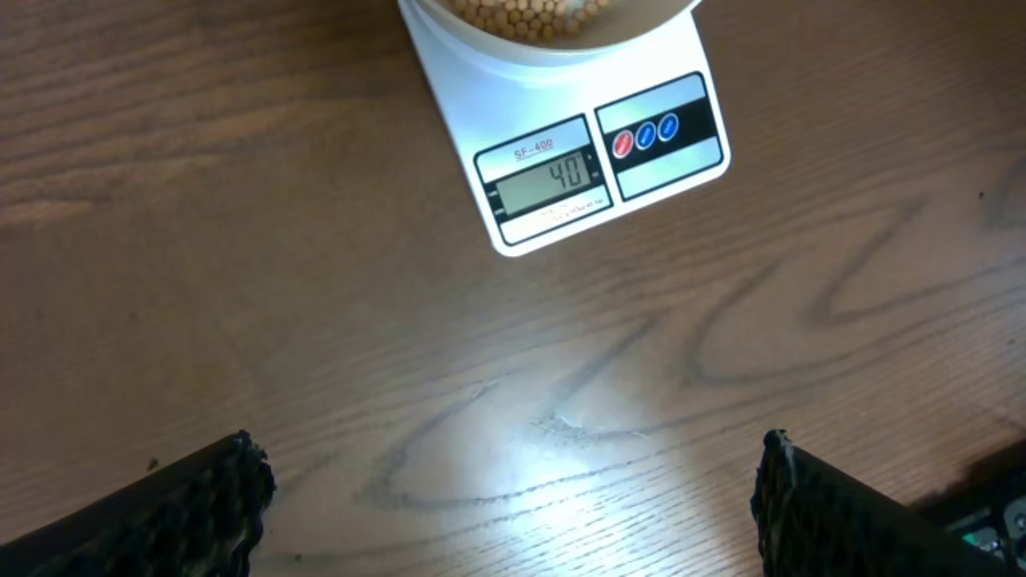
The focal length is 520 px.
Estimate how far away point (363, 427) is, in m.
0.309
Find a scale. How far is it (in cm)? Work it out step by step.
Position in the image: (589, 137)
Opposite edges: (450, 132), (698, 35)
Span in pixels = √((698 - 450)² + (132 - 35)²) = 266 px
Real span ≈ 15.0 cm
Depth = focal length × real span / span in pixels = 520 × 15.0 / 266 = 29.3 cm
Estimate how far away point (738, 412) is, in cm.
33.6
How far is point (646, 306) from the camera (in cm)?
32.3
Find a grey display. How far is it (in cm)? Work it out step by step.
Position in the image: (557, 177)
Opposite edges: (502, 199), (586, 166)
Span in pixels = √((586 - 502)² + (199 - 166)²) = 90 px
Real span ≈ 5.1 cm
Depth = focal length × real span / span in pixels = 520 × 5.1 / 90 = 29.5 cm
